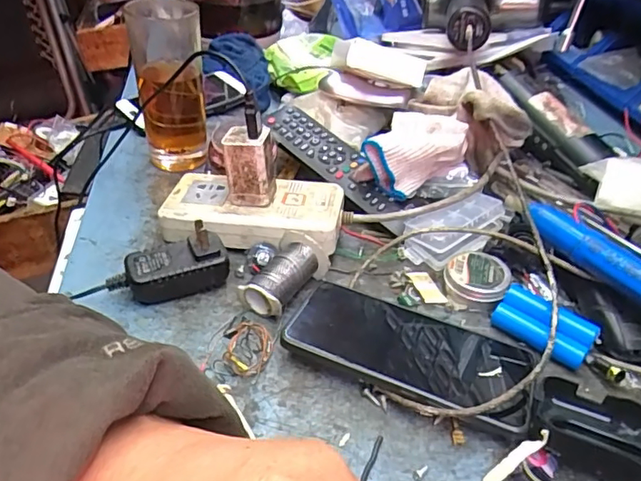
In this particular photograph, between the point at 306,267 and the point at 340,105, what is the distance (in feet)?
0.78

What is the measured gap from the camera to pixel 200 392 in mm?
217

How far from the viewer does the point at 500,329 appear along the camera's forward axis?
0.40 m

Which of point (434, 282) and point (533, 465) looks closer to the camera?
point (533, 465)

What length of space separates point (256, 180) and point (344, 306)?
123 millimetres

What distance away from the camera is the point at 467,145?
1.608 ft

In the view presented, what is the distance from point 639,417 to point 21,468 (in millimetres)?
330

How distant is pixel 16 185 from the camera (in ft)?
2.56

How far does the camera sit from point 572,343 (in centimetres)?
36.8

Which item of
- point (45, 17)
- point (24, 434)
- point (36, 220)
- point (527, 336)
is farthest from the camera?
point (45, 17)

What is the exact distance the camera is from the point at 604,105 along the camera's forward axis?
27.92 inches

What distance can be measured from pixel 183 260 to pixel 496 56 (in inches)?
20.71

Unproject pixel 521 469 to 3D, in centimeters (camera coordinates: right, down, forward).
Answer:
(11.6, 13.2, 31.0)

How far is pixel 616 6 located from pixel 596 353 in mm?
509

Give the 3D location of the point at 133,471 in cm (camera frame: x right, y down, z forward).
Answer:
(-6.2, 7.7, 17.9)

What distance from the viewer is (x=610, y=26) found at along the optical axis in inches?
30.57

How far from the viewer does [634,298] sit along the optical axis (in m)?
0.37

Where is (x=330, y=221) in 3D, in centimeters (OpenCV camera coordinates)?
(0.8, -1.5, 43.3)

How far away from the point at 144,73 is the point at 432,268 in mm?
332

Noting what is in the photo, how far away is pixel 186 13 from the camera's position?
0.49 metres

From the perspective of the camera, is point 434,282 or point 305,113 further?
point 305,113

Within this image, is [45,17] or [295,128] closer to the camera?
[295,128]

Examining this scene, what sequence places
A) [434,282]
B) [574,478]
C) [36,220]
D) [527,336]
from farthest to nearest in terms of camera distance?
[36,220] → [434,282] → [527,336] → [574,478]
